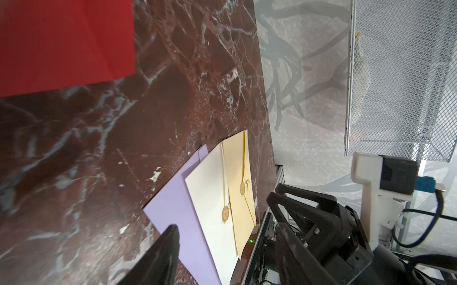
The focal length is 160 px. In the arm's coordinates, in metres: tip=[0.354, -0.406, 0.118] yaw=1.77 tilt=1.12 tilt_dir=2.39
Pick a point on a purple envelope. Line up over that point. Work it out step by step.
Purple envelope: at (170, 209)
Spot straight below the gripper: (131, 205)
Error right in the image ≈ 0.043 m
Error up in the image ≈ -0.014 m
Image right, in the arm's axes = (cos(yaw), sin(yaw)) = (cos(1.77), sin(1.77)) = (-0.198, 0.980)
Image up, in the arm's axes = (-sin(yaw), cos(yaw)) = (-0.980, -0.198)
Move = error right × image right + error up × image up = 0.043 × (-0.198, 0.980) + (-0.014) × (-0.980, -0.198) = (0.005, 0.045) m
Target = tip + move = (0.354, -0.406) + (0.005, 0.045) = (0.359, -0.361) m
Length of the move = √(0.005² + 0.045²) = 0.045 m
Already lined up (within 0.02 m)? 0.045 ≥ 0.02, so no
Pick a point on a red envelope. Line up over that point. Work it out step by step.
Red envelope: at (67, 40)
Spot straight below the gripper: (131, 205)
Error right in the image ≈ -0.052 m
Error up in the image ≈ 0.118 m
Image right, in the arm's axes = (cos(yaw), sin(yaw)) = (cos(1.77), sin(1.77)) = (-0.198, 0.980)
Image up, in the arm's axes = (-sin(yaw), cos(yaw)) = (-0.980, -0.198)
Move = error right × image right + error up × image up = -0.052 × (-0.198, 0.980) + 0.118 × (-0.980, -0.198) = (-0.105, -0.074) m
Target = tip + move = (0.354, -0.406) + (-0.105, -0.074) = (0.249, -0.480) m
Length of the move = √((-0.105)² + (-0.074)²) = 0.128 m
Already lined up (within 0.02 m)? 0.128 ≥ 0.02, so no
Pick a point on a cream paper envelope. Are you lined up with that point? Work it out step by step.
Cream paper envelope: at (235, 149)
Spot straight below the gripper: (131, 205)
Error right in the image ≈ 0.196 m
Error up in the image ≈ 0.055 m
Image right, in the arm's axes = (cos(yaw), sin(yaw)) = (cos(1.77), sin(1.77)) = (-0.198, 0.980)
Image up, in the arm's axes = (-sin(yaw), cos(yaw)) = (-0.980, -0.198)
Move = error right × image right + error up × image up = 0.196 × (-0.198, 0.980) + 0.055 × (-0.980, -0.198) = (-0.093, 0.181) m
Target = tip + move = (0.354, -0.406) + (-0.093, 0.181) = (0.261, -0.225) m
Length of the move = √((-0.093)² + 0.181²) = 0.203 m
Lined up (within 0.02 m)? 0.203 ≥ 0.02, so no
